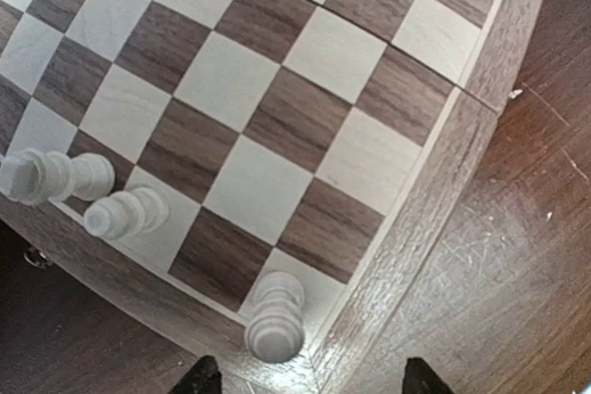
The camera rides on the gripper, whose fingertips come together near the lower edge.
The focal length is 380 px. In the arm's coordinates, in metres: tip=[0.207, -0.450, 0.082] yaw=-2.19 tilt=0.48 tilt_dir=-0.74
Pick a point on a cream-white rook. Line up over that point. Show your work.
Cream-white rook: pixel (33, 178)
Spot straight below the gripper: (305, 325)
Error right in the picture ≈ -0.079 m
Error up in the picture ≈ 0.052 m
Picture right, in the arm's axes = (cos(yaw), sin(yaw)) = (cos(-2.19), sin(-2.19)) = (-0.580, -0.814)
Picture up, in the arm's axes = (-sin(yaw), cos(yaw)) = (0.814, -0.580)
Move = error right * picture right + error up * picture up = -0.079 * (-0.580, -0.814) + 0.052 * (0.814, -0.580) = (0.088, 0.034) m
Target = tip + move = (0.207, -0.450) + (0.088, 0.034) = (0.295, -0.416) m
Length of the move = sqrt(0.088^2 + 0.034^2) = 0.094 m
Lined up to begin with (within 0.02 m)? 0.094 >= 0.02, so no
